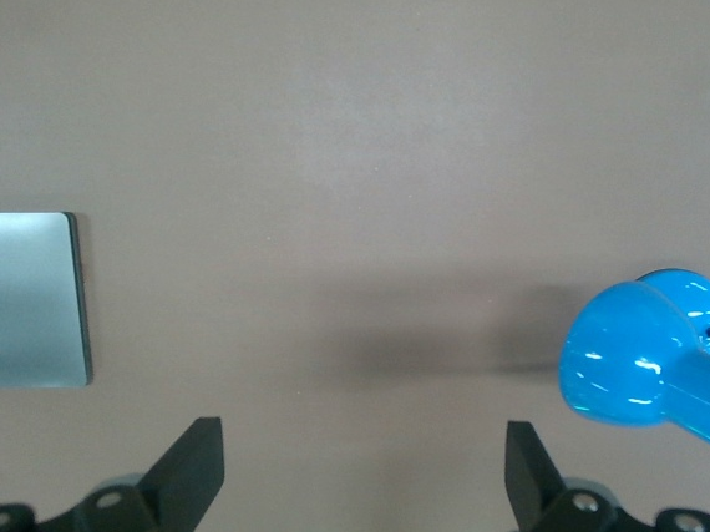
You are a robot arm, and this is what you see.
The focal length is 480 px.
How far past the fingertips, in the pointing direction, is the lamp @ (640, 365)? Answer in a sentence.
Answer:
The approach-axis offset between the TCP and the lamp @ (640, 365) is 16.4 cm.
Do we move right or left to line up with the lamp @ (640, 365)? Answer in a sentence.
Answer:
From the hand's current position, the lamp @ (640, 365) is to the right.
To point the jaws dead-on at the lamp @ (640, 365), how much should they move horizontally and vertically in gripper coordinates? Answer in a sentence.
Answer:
To line the gripper up with the lamp @ (640, 365) in its own frame, it should move 17.8 cm to the right and 3.6 cm down.
